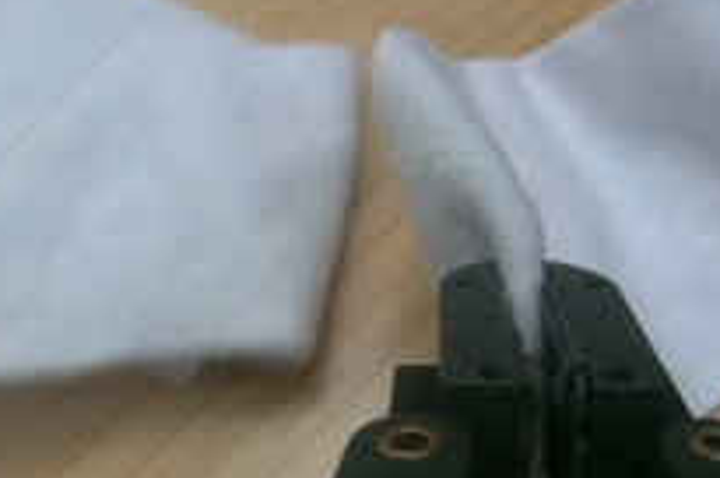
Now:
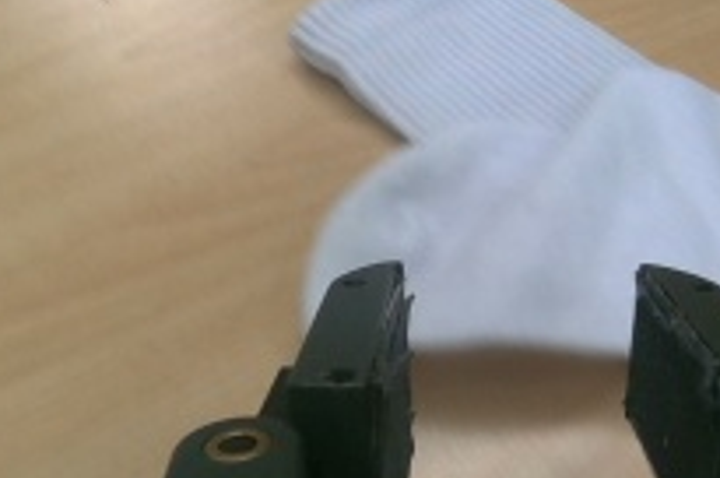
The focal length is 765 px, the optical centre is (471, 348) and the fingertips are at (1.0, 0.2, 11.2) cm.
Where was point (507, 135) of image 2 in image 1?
[4, 131]
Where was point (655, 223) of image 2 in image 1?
[136, 209]
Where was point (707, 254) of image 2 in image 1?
[197, 234]
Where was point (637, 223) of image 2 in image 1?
[112, 212]
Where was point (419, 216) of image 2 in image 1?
out of view
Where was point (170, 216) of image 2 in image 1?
out of view
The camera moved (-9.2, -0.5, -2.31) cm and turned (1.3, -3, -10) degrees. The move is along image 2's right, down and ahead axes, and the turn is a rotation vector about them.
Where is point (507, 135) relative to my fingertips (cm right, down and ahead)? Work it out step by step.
Match in image 1: (4, 131)
Lens distortion: small
Without the rotation = (4, 131) rotated by (-1.3, 3, 10) degrees = (101, 84)
Parallax in x = 101 - 507 = -406 px
Pixels from centre = 101 - 471 = -370 px
Depth = (focal length * move right - pixels from centre * move ahead) / parallax = (765 * (-9.2) - (-370) * (-2.31)) / (-406) = (-7038 - 854.7) / (-406) = -7892.7 / (-406) = 19.4 cm
Right of the camera = (x - centre x) * depth / focal length = (507 - 471) * 19.4 / 765 = 0.9 cm
Down from the camera = (y - centre y) * depth / focal length = (135 - 348) * 19.4 / 765 = -5.4 cm
Offset = (right, down, depth) - fingertips = (0.9, -5.4, 19.4) - (1.0, 0.2, 11.2) = (-0.1, -5.6, 8.2) cm
Would closing now pinch that exact spot? no
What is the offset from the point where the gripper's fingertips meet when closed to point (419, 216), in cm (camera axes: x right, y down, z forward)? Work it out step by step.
Match in image 1: out of view, so can't triangulate
Estimated depth ~ 18.4 cm
Right of the camera = (x - centre x) * depth / focal length = (419 - 471) * 18.4 / 765 = -1.3 cm
Down from the camera = (y - centre y) * depth / focal length = (216 - 348) * 18.4 / 765 = -3.2 cm
Offset = (right, down, depth) - fingertips = (-1.3, -3.2, 18.4) - (1.0, 0.2, 11.2) = (-2.3, -3.4, 7.2) cm
Would closing now pinch that exact spot? no
